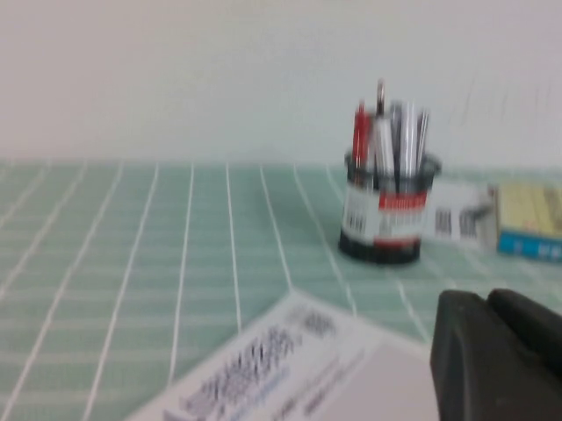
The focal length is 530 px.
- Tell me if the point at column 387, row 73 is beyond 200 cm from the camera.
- no
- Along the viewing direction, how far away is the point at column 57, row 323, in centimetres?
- 41.0 cm.
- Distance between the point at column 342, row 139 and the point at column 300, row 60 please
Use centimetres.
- The distance is about 13.3 cm.
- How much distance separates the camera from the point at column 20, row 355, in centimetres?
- I'd say 37.3 cm.
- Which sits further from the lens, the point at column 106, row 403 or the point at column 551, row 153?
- The point at column 551, row 153 is further.
